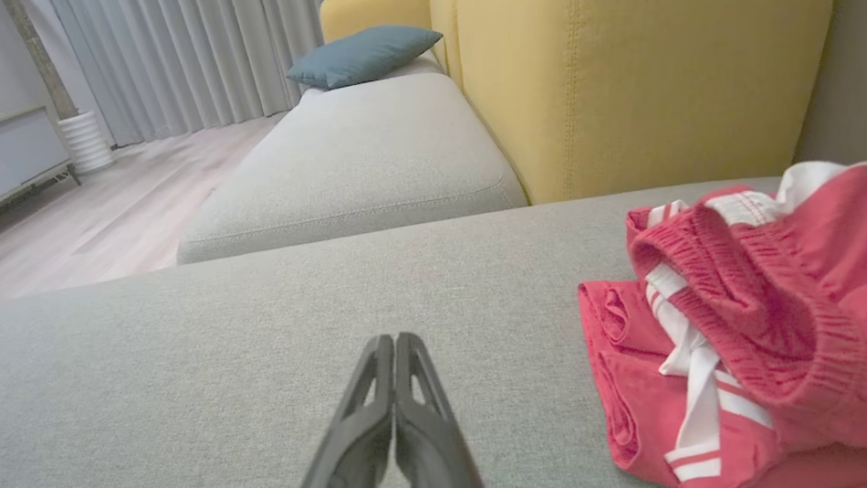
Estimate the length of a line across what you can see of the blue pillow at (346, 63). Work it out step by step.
Real size: about 54.1 cm
Opposite edges: (296, 82), (431, 31)
Apparent size = sqrt((431 - 296)^2 + (82 - 31)^2) = 144 px
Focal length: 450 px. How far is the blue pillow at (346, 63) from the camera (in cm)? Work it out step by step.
Distance = focal length * real size / apparent size = 450 * 54.1 / 144 = 169.1 cm
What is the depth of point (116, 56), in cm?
338.2
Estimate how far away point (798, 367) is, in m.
0.19
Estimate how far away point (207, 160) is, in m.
2.67
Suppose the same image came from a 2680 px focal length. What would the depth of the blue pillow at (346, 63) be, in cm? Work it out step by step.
Distance = focal length * real size / apparent size = 2680 * 54.1 / 144 = 1006.9 cm
